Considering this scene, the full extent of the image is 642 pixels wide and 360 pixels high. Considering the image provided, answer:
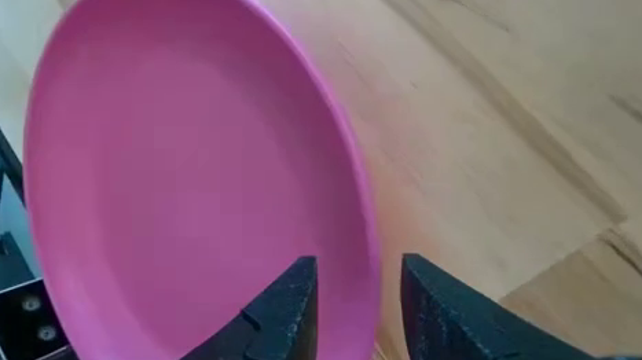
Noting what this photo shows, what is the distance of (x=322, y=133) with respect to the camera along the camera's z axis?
14.4 cm

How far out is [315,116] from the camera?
0.474 feet

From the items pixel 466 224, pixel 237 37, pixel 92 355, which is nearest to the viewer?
pixel 466 224

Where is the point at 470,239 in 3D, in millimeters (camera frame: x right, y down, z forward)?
(45, 18, 135)

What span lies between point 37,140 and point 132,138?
0.164 ft

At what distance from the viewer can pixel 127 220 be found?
216mm

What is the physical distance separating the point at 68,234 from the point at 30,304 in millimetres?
42

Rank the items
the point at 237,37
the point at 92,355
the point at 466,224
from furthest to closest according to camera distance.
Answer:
1. the point at 92,355
2. the point at 237,37
3. the point at 466,224

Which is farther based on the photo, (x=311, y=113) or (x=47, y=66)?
(x=47, y=66)

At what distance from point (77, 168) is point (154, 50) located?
8.0 centimetres

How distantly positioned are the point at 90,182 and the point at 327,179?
13.9 cm

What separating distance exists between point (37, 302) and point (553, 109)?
0.818 feet

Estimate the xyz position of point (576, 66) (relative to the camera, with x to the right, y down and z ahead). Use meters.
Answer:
(0.065, -0.029, 0.114)

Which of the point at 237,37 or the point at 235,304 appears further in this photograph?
the point at 235,304

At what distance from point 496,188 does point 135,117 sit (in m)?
0.155

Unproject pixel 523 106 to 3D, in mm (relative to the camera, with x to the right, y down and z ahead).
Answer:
(55, -20, 122)

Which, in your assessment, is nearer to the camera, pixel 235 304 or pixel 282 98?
pixel 282 98

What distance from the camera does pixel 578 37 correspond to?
0.113m

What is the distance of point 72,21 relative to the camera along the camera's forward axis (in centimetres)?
18.2

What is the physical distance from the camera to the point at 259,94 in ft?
0.526

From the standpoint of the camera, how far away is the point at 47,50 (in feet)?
0.631

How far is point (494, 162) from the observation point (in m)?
0.128

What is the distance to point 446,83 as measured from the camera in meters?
0.132
